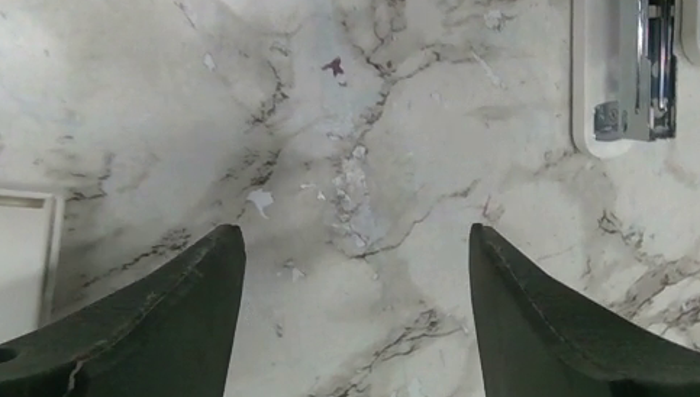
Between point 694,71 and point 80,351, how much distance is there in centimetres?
26.6

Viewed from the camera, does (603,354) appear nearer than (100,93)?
Yes

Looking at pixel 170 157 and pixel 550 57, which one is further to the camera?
pixel 550 57

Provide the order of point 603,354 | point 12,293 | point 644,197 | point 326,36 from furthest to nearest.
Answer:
point 644,197
point 326,36
point 12,293
point 603,354

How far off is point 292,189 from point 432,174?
0.051m

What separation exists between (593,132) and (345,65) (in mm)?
102

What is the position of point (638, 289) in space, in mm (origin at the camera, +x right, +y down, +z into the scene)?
(127, 40, 272)

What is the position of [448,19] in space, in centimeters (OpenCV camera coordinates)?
(3.3, -6.0, 20.7)

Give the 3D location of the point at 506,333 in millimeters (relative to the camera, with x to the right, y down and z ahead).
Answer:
(26, 23, 106)

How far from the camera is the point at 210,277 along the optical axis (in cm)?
12.0

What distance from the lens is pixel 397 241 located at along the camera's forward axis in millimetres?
217

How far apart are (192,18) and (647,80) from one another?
152 millimetres

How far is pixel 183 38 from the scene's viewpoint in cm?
17.5

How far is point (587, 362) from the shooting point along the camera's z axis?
7.1 cm

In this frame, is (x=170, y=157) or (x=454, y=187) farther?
(x=454, y=187)

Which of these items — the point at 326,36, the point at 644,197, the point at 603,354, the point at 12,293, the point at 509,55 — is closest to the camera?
the point at 603,354

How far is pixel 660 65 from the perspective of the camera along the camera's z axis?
0.686ft

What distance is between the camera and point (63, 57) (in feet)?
0.540

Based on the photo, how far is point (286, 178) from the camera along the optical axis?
19.6cm

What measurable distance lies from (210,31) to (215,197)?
48mm

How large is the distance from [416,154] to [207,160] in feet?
0.229

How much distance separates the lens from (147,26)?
0.560 ft

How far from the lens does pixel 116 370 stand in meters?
0.079
